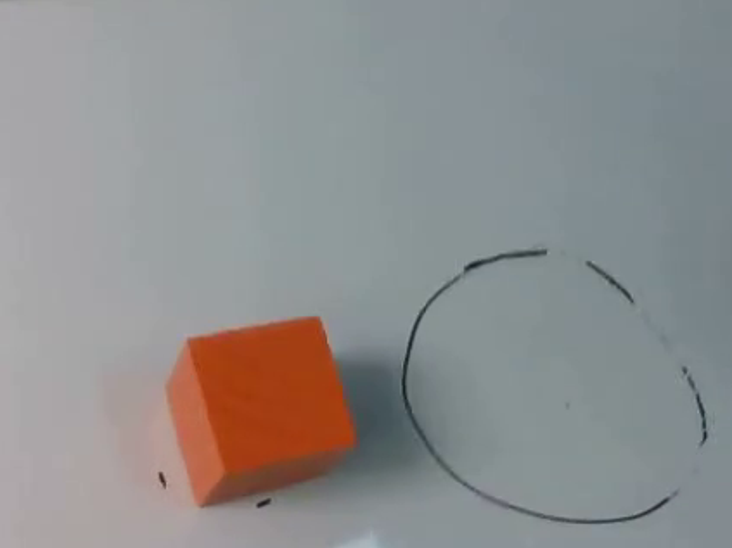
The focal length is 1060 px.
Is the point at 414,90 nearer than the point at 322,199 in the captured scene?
No

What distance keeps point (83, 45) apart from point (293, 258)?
0.126m

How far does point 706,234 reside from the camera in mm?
531

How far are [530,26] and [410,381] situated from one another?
0.221m

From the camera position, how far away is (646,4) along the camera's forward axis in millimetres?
597

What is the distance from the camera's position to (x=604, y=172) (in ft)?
1.727

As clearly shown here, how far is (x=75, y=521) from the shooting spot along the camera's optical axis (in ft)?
1.206

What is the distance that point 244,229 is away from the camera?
443mm

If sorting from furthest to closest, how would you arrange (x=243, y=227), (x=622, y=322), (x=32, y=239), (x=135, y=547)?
(x=622, y=322) > (x=243, y=227) > (x=32, y=239) > (x=135, y=547)

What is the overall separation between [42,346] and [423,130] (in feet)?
0.665

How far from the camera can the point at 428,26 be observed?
0.532 m

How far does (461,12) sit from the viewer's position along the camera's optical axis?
544 mm

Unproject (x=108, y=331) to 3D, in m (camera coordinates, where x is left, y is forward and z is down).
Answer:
(0.097, 0.403, 0.022)

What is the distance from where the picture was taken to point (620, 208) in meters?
0.519

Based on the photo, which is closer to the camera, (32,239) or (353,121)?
(32,239)

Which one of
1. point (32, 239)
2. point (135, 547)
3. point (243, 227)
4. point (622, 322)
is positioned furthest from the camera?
point (622, 322)

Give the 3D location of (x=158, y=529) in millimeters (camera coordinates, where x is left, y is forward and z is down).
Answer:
(73, 375, 91)

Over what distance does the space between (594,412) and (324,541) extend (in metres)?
0.139

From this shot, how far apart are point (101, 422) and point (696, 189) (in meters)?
0.323

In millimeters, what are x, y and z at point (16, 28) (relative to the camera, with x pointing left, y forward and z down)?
(144, 453, -101)

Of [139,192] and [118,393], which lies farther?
[139,192]

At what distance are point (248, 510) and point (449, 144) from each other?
0.203 m

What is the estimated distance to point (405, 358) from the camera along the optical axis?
1.438 ft
